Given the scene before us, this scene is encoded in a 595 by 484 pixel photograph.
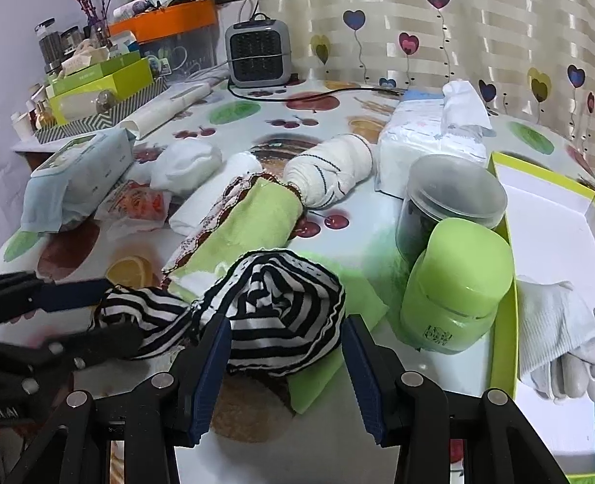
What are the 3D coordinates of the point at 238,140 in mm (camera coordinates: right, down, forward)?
(-72, -125, 349)

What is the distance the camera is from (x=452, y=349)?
140mm

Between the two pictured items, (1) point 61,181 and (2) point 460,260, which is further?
(1) point 61,181

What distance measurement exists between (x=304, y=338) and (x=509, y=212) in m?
0.23

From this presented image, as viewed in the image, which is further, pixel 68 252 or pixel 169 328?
pixel 68 252

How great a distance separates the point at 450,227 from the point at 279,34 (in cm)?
47.8

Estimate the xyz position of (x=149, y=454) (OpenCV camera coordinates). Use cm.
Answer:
(-3.2, 4.6, 4.7)

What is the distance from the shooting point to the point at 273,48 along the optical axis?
45.4 cm

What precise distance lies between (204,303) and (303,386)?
0.221 ft

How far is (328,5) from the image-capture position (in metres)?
0.48

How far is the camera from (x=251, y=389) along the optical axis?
14.6 cm

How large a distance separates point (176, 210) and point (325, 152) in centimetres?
13.5

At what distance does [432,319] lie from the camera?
0.439 feet

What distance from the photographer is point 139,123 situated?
0.37m

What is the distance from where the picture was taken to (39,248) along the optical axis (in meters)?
0.24

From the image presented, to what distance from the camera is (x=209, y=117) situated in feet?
1.38

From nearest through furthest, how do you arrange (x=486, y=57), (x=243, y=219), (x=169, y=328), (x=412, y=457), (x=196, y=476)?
(x=412, y=457) → (x=196, y=476) → (x=169, y=328) → (x=243, y=219) → (x=486, y=57)
